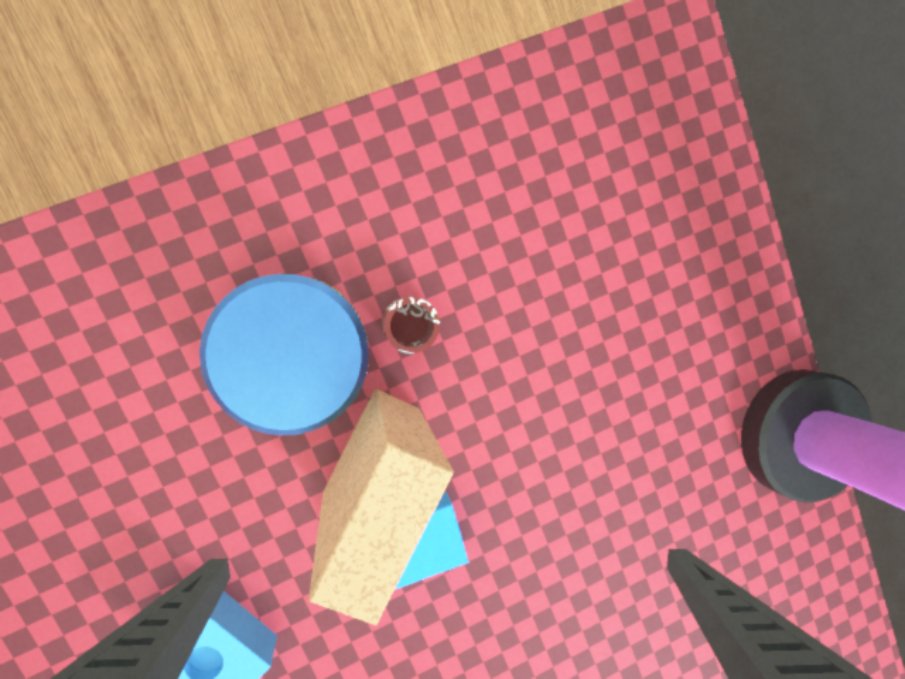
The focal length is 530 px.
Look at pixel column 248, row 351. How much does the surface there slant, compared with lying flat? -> Around 0°.
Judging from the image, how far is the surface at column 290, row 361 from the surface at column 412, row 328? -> Around 7.5cm.
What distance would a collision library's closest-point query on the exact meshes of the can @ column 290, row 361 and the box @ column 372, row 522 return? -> Around 1.0cm.
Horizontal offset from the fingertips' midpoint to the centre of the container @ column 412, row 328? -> Around 4.5cm.
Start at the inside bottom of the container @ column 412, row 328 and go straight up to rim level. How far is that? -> Around 2.1cm.
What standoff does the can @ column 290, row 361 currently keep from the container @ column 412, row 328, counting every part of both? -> Around 1.0cm.
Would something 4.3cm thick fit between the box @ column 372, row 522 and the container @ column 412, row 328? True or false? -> False.
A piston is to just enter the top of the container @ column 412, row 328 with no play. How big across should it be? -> Around 2.5cm.
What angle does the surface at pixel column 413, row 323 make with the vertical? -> Around 90°.
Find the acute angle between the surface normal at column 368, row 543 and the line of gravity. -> Around 0°.
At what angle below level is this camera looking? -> Around 78°.
